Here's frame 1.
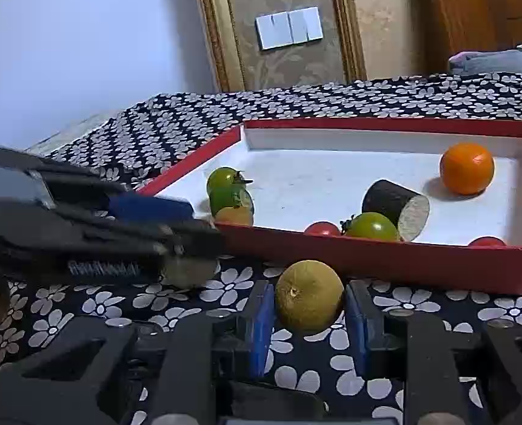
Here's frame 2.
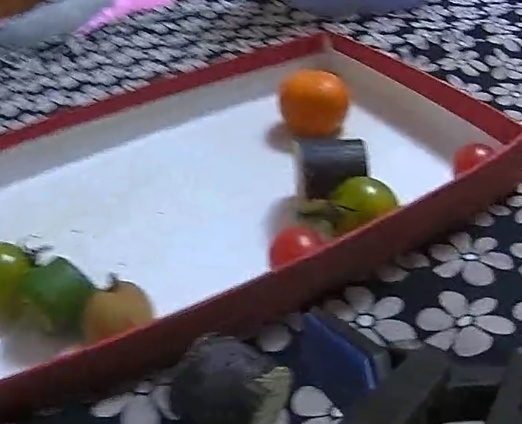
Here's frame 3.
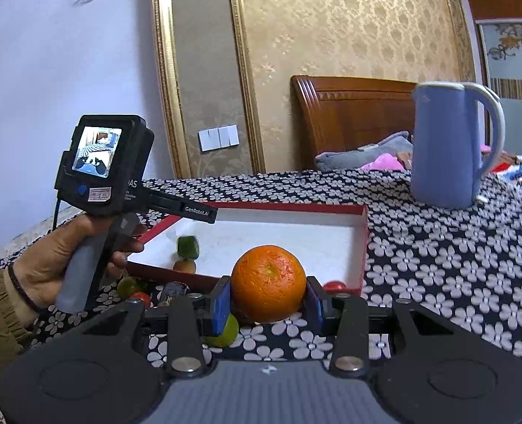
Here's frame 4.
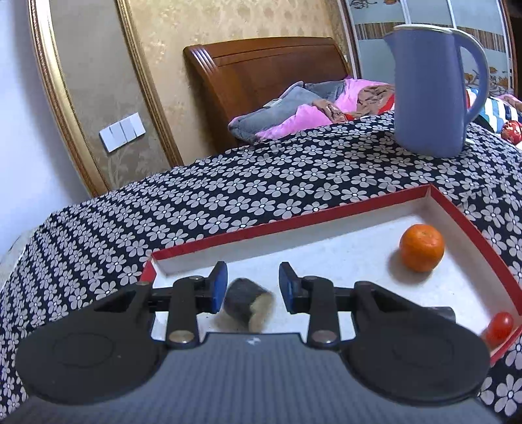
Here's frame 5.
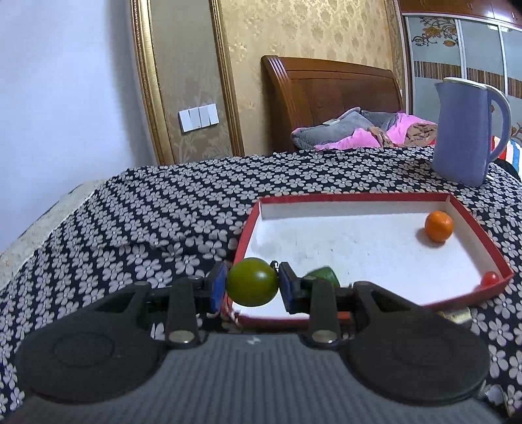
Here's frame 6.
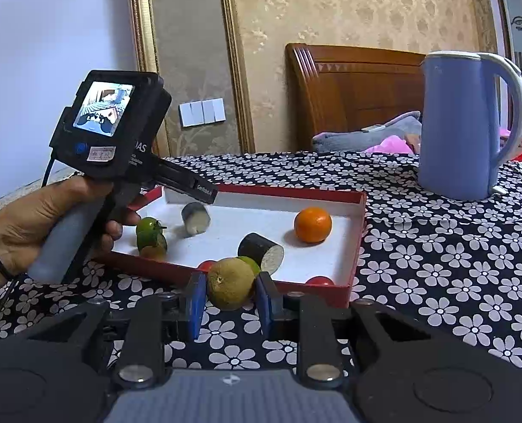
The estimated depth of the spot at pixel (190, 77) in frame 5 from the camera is 34.0 inches.
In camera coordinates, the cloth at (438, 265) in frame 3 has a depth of 11.0 inches.
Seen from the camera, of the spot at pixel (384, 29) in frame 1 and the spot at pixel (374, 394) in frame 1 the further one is the spot at pixel (384, 29) in frame 1.
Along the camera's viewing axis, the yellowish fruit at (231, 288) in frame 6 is 5.1 inches out.
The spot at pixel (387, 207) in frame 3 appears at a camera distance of 18.4 inches.
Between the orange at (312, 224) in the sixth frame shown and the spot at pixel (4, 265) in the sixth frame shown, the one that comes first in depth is the spot at pixel (4, 265) in the sixth frame shown.
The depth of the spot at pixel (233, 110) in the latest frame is 47.5 inches.
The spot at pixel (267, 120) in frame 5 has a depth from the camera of 47.8 inches.
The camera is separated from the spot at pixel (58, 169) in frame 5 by 26.6 inches.
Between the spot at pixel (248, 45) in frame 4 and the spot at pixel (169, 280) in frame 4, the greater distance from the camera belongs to the spot at pixel (248, 45) in frame 4.
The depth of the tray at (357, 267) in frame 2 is 9.1 inches.
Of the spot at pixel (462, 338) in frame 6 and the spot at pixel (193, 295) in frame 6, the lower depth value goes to the spot at pixel (193, 295) in frame 6.
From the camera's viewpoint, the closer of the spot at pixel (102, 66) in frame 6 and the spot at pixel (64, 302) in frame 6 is the spot at pixel (64, 302) in frame 6.
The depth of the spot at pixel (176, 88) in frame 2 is 14.1 inches.
